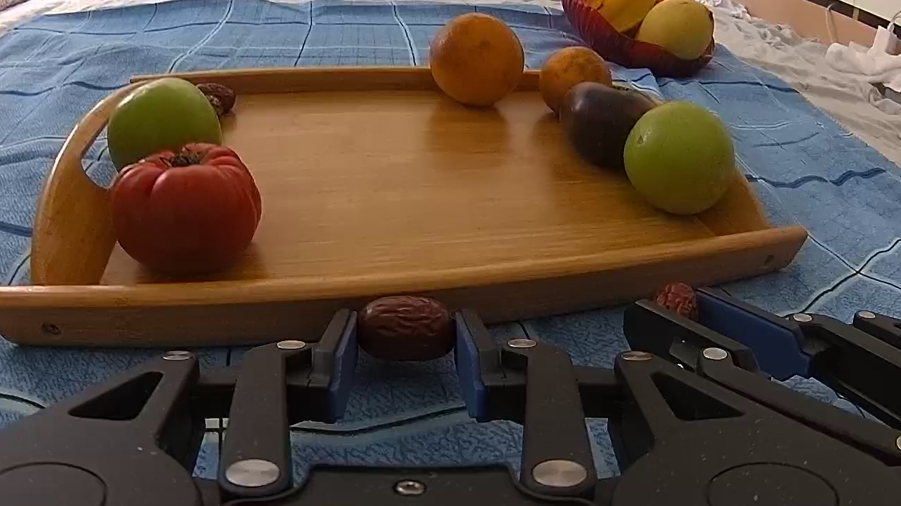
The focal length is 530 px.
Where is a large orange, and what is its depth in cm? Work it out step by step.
Location: (475, 52)
Edges: (449, 22), (503, 96)
Apparent span = √((503 − 449)² + (96 − 22)²) = 92 px
Actual span ≈ 6.4 cm
Distance = focal length × actual span ÷ apparent span = 530 × 6.4 ÷ 92 = 36.9 cm
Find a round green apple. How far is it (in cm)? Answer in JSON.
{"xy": [167, 112], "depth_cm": 22.3}
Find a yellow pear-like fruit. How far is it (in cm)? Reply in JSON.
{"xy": [682, 26], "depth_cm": 51.0}
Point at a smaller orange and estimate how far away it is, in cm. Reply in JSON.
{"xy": [573, 64], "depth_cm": 34.4}
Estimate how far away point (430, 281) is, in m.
0.175
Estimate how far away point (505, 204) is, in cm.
25.8
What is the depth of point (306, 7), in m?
0.647
